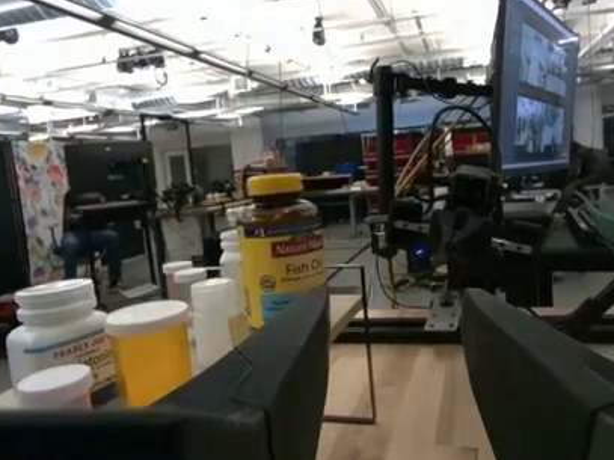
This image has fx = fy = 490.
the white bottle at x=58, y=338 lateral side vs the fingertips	left
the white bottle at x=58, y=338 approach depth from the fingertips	0.13 meters
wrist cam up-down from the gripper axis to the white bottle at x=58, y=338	0.09 meters down
